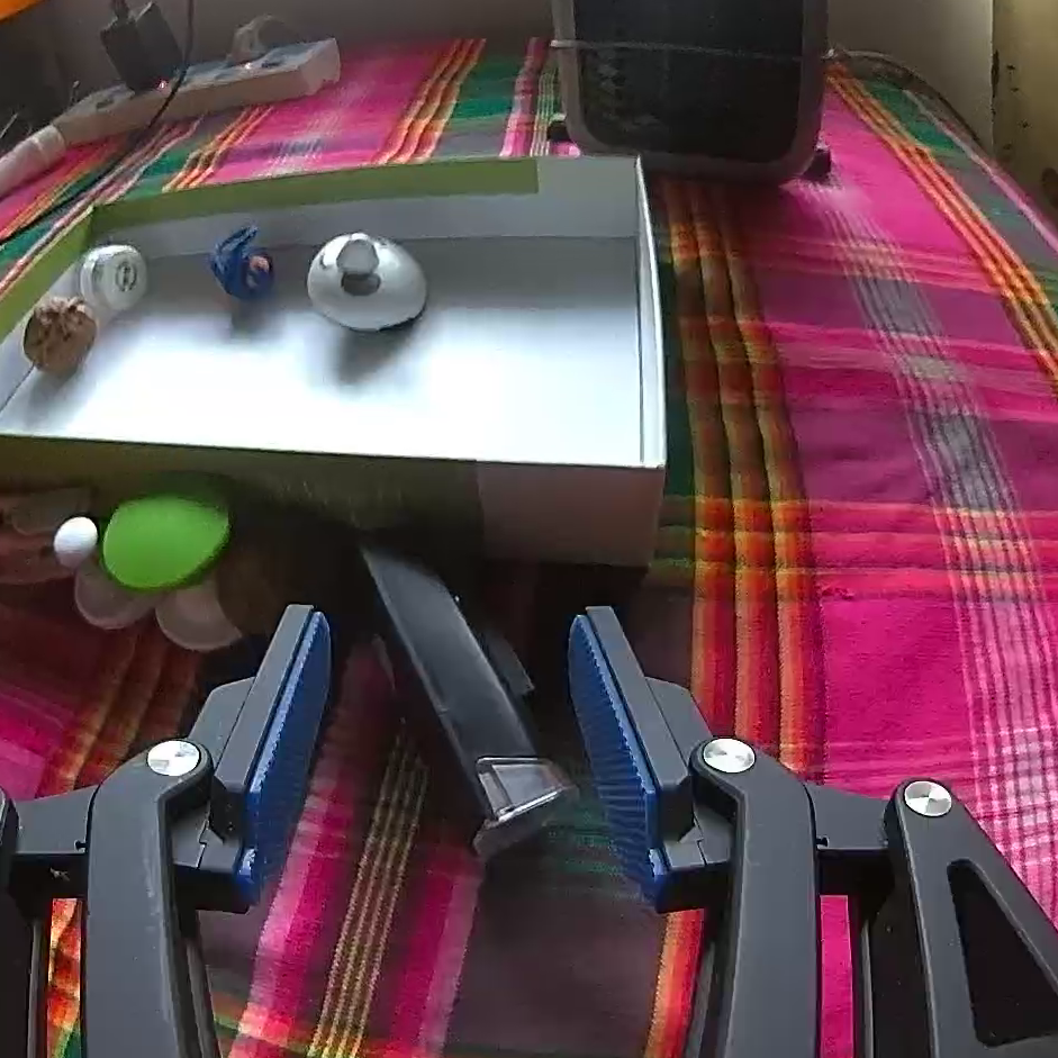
need width of the white round gadget seen at x=369, y=282
(in cm) Answer in JSON.
Answer:
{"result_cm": 4.0}
Where along the depth axis is the brown ball seen at x=63, y=327, counting from the camera, in cm? Answer in JSON.
Answer:
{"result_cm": 23.1}
Depth of the white round gadget seen at x=369, y=282 from the viewer, in cm? Answer in JSON.
Answer:
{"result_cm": 22.0}
